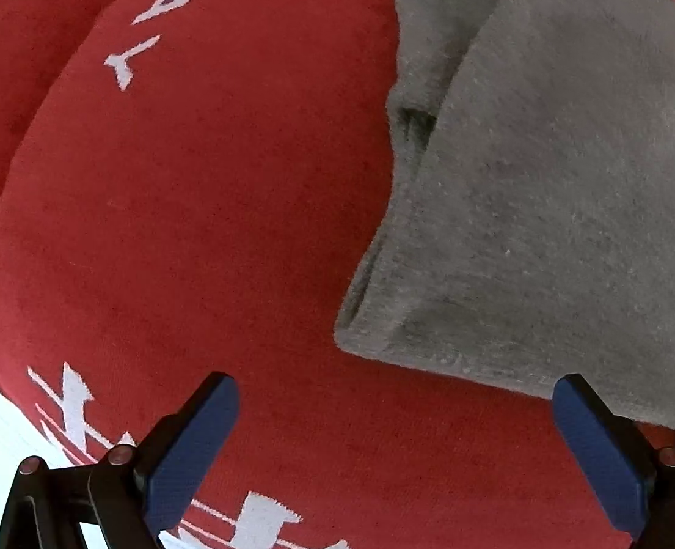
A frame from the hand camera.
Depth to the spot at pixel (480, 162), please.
0.12 m
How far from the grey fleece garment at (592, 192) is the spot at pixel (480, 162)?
0.05 m
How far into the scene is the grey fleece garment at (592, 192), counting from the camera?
0.12 m
